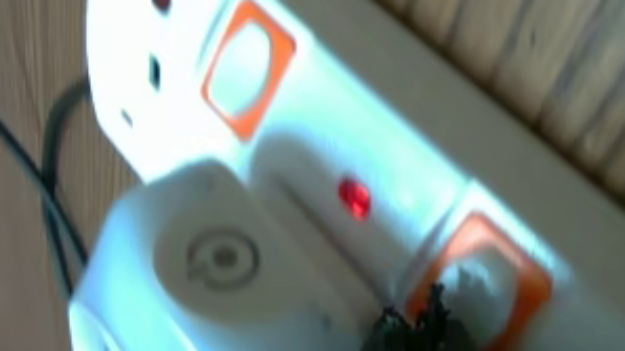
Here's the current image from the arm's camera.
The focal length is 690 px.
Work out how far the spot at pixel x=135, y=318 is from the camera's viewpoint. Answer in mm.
94 millimetres.
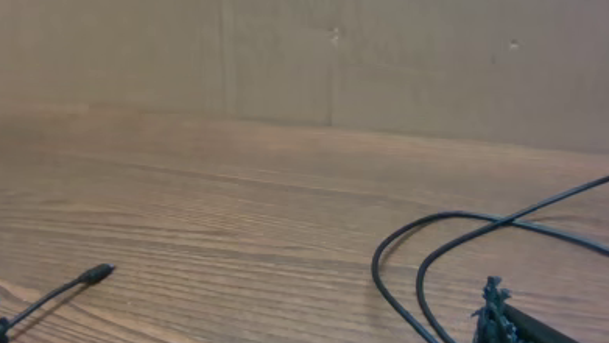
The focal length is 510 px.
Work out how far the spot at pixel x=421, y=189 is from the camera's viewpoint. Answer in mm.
521 millimetres.
